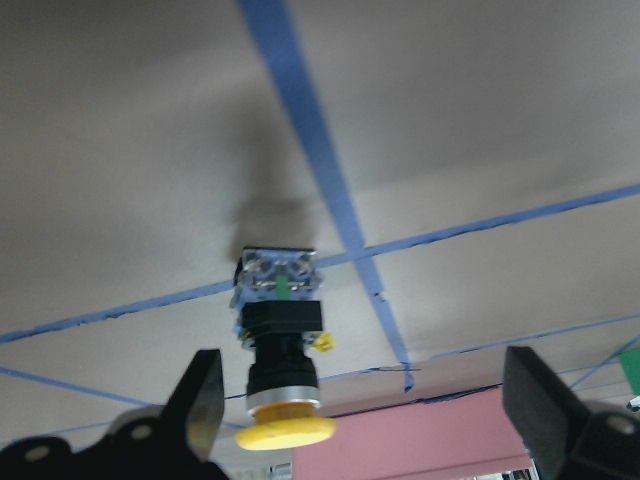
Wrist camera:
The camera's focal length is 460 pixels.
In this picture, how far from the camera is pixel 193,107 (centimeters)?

14.0 cm

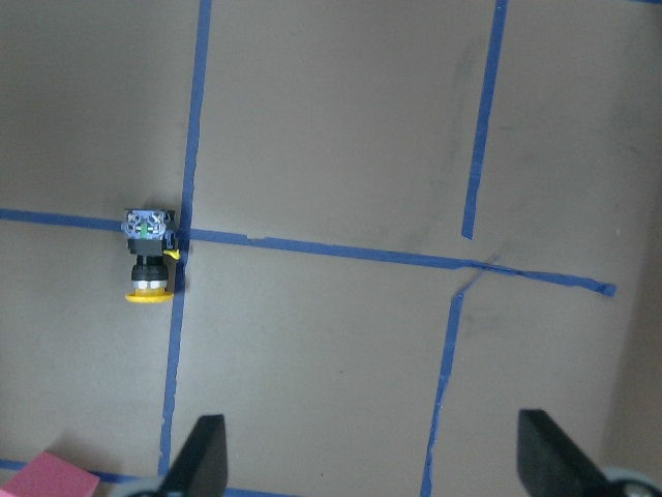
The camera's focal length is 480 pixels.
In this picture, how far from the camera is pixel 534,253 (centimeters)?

42.1 cm

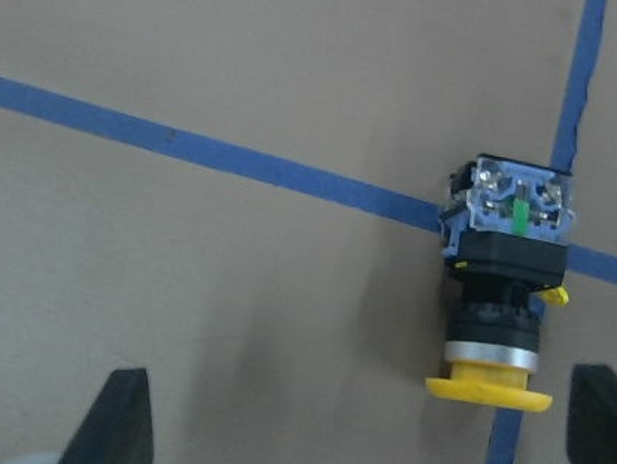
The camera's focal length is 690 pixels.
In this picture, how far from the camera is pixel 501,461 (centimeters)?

23.2 cm

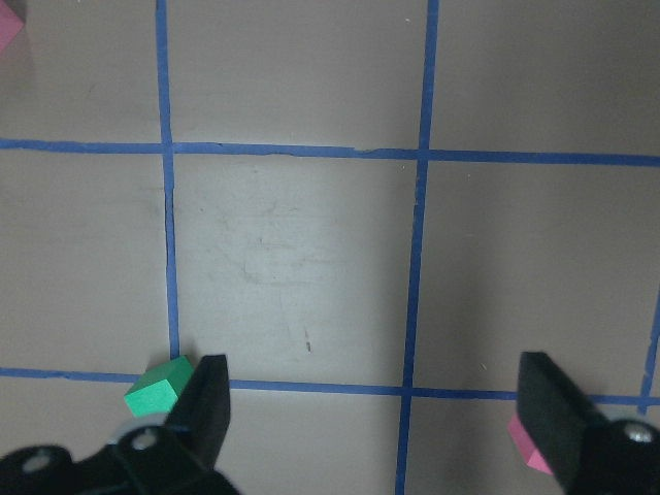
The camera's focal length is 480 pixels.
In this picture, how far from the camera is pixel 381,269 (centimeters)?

46.2 cm

